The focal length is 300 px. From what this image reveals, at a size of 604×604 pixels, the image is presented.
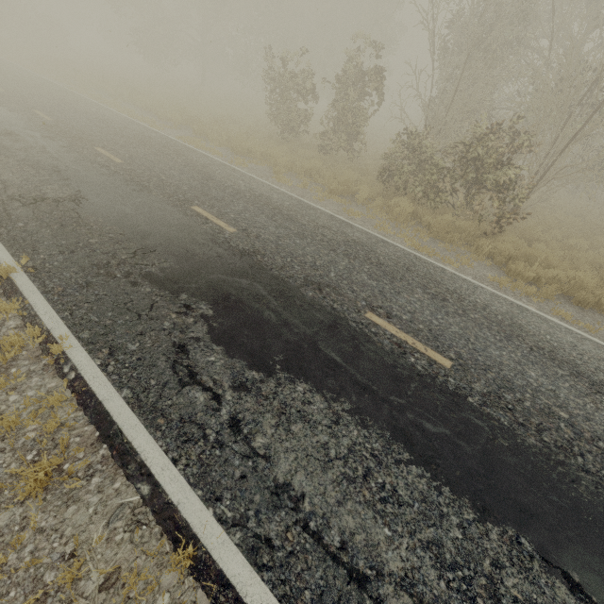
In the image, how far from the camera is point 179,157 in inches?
411

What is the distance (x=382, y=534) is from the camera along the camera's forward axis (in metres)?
2.71

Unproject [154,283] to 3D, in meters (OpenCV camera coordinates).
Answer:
(-2.37, -0.29, 4.84)

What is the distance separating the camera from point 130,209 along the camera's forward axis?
6.62 meters

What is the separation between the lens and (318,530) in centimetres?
265

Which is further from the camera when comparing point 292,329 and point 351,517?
point 292,329

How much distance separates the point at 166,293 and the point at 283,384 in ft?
7.84

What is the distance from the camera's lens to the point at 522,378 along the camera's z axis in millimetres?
4629

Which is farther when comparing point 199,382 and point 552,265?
point 552,265

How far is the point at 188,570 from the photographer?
7.88 feet

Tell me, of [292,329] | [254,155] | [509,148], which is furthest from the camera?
[254,155]

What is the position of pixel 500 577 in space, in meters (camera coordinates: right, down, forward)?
(1.71, 2.37, 2.60)

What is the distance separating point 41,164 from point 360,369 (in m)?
9.31

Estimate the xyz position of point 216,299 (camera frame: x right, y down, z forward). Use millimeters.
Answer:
(-1351, -37, 4777)

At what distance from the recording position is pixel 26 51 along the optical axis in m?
25.0

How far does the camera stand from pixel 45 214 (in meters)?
5.89

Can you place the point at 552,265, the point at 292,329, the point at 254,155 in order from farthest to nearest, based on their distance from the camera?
1. the point at 254,155
2. the point at 552,265
3. the point at 292,329

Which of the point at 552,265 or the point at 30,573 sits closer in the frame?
the point at 30,573

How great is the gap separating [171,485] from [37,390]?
196 centimetres

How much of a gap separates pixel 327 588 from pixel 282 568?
380 mm

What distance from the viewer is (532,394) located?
4387mm

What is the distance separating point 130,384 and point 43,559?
152cm
